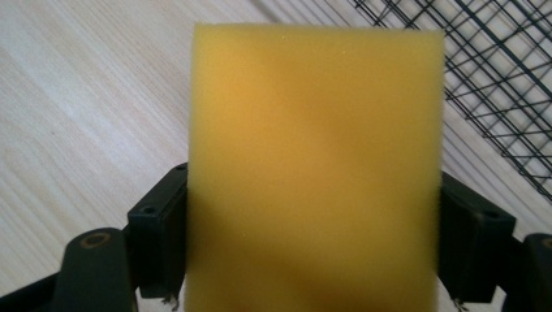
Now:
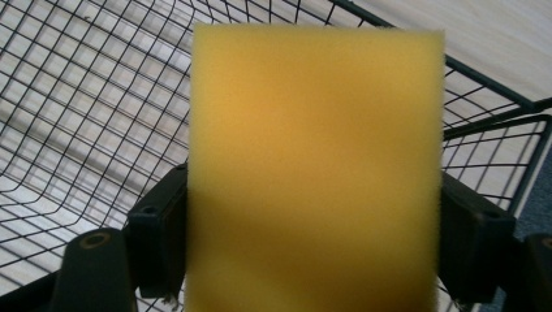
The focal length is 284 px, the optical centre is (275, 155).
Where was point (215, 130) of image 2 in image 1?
moved
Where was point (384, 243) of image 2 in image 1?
moved
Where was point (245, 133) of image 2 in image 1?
moved
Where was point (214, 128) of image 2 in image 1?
moved
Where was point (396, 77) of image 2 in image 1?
moved
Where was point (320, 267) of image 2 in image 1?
moved
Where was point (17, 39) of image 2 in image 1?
out of view
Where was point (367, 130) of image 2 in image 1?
moved
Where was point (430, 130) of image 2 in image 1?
moved
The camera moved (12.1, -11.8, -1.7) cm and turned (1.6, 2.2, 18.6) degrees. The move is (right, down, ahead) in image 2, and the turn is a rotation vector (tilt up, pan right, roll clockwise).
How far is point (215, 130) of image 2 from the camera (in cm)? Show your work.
Match in image 1: it moved, so can't triangulate
Depth ≈ 7.3 cm
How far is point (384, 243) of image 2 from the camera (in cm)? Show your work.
Match in image 1: it moved, so can't triangulate
Depth ≈ 7.3 cm
